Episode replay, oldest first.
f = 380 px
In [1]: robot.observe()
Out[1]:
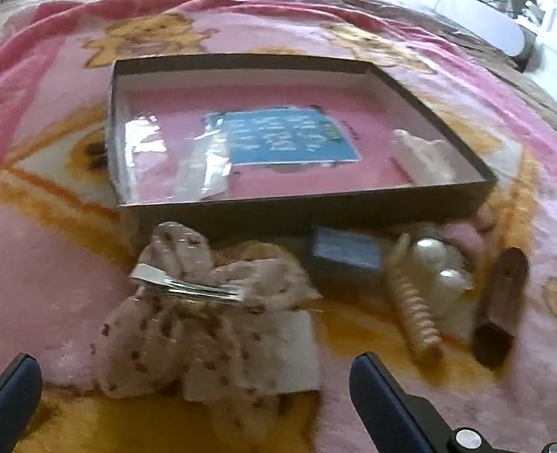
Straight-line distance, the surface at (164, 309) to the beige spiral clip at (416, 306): 0.141 m.
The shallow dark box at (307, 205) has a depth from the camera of 0.221 m.
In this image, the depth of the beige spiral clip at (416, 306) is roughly 0.206 m.
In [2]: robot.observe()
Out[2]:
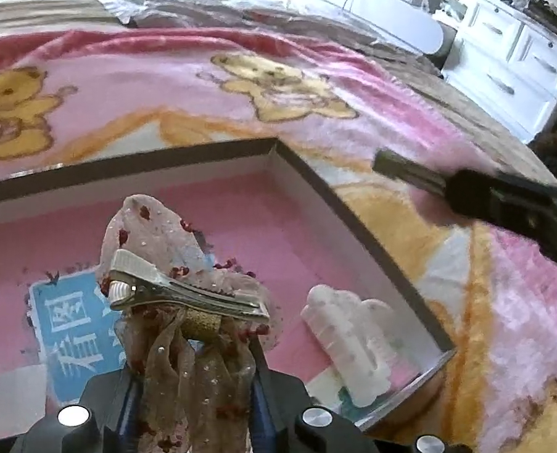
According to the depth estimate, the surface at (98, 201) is 0.256 m from the camera.
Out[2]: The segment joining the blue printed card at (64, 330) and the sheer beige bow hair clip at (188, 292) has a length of 0.130 m.
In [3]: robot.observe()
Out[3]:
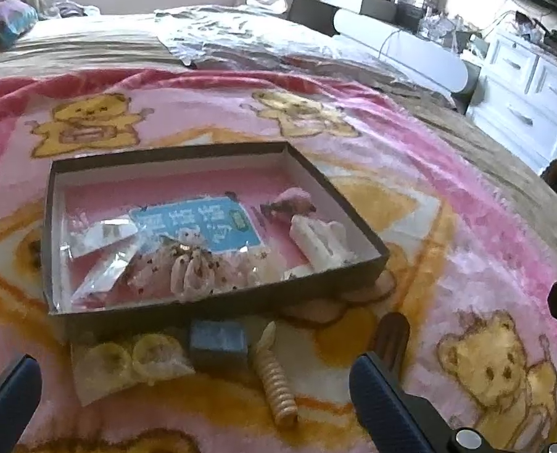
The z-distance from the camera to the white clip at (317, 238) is 0.365 m.
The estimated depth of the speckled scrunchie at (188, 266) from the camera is 0.271 m.
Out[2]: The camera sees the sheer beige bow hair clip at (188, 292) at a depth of 0.099 m.
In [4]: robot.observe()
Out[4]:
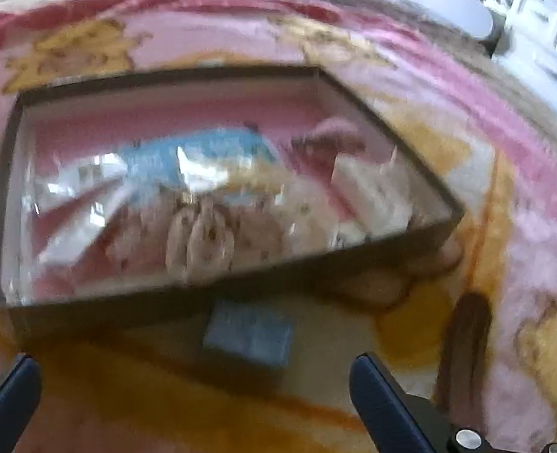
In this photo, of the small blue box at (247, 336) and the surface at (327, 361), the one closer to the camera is the small blue box at (247, 336).
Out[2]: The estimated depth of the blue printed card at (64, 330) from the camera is 0.181 m.
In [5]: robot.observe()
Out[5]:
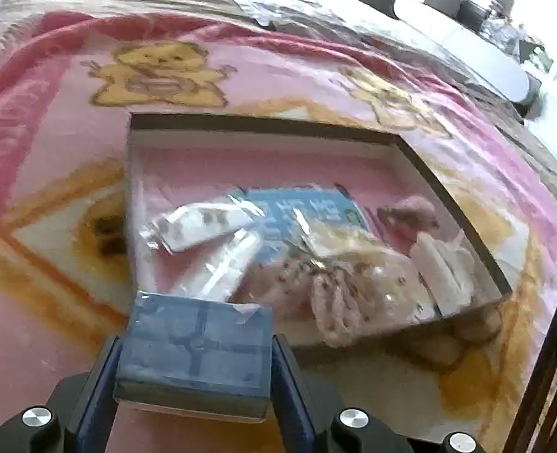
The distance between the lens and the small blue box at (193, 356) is 0.093 m.
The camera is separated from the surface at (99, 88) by 0.395 m.
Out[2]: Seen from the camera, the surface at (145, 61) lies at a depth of 0.463 m.
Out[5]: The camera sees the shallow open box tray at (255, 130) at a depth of 0.361 m.
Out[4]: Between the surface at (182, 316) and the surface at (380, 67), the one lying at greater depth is the surface at (380, 67).
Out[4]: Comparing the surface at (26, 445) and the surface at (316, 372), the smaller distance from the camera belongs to the surface at (26, 445).
